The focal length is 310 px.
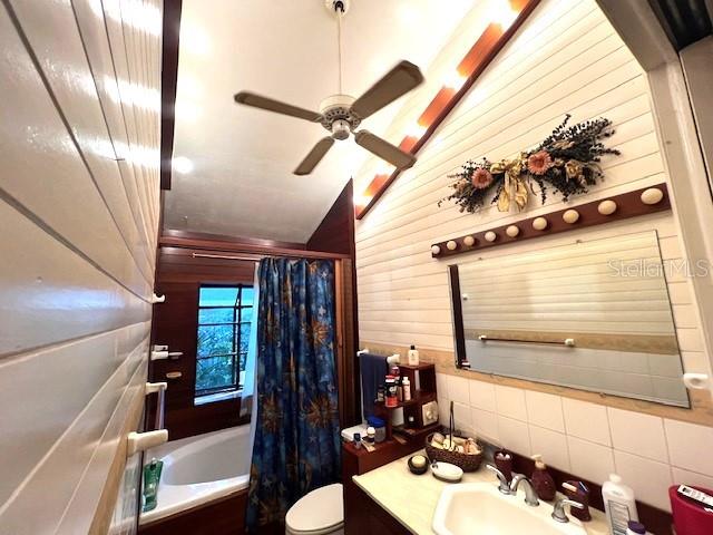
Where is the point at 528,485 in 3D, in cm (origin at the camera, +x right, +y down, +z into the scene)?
(72, 91, 128)

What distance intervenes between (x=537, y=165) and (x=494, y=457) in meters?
1.43

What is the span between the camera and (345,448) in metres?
1.71

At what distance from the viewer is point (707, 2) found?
1.57ft

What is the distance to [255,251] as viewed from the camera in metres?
2.41

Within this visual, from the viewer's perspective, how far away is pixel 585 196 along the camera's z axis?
4.45 feet

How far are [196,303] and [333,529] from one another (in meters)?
2.09

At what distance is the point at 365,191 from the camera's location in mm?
2734

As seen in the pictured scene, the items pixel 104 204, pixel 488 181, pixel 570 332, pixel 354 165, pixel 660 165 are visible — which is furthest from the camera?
pixel 354 165

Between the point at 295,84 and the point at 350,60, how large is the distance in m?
0.41

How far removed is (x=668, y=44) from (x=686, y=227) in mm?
313

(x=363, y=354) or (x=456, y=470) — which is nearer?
(x=456, y=470)

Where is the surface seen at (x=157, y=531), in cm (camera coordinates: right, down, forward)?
(-114, 150, 176)

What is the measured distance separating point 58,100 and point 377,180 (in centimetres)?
248

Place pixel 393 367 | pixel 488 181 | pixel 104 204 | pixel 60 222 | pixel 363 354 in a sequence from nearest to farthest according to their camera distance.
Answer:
pixel 60 222 → pixel 104 204 → pixel 488 181 → pixel 393 367 → pixel 363 354

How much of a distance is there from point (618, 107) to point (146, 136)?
68.0 inches

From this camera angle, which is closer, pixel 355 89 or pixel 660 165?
pixel 660 165

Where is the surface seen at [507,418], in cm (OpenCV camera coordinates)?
(77, 77, 157)

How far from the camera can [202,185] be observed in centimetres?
278

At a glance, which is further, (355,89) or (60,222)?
(355,89)

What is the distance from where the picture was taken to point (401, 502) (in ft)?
4.36

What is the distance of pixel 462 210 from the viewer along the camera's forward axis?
1858mm

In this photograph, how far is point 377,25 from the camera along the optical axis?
189cm
